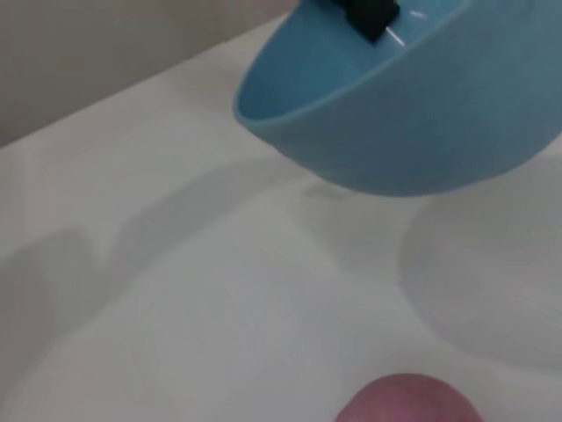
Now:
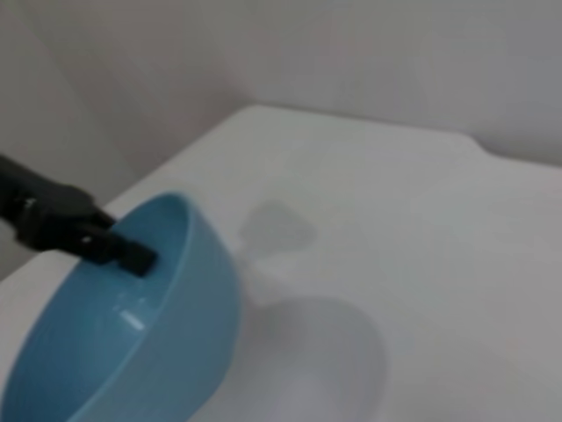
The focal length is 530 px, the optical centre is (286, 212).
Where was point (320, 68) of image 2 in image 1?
out of view
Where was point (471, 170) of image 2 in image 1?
out of view
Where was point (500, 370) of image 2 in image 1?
out of view
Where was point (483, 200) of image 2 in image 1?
out of view
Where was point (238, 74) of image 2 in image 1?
out of view
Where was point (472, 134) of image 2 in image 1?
out of view
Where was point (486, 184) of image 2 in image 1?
out of view
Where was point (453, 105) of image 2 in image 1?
out of view
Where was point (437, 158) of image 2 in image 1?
out of view
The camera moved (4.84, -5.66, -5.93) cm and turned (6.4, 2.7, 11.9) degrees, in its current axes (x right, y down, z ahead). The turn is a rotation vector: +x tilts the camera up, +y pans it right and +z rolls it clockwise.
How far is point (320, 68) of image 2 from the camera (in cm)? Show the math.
In image 1: out of view, so can't triangulate
Estimated depth ≈ 61.6 cm
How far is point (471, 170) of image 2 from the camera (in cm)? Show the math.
In image 1: out of view, so can't triangulate
Estimated depth ≈ 47.8 cm
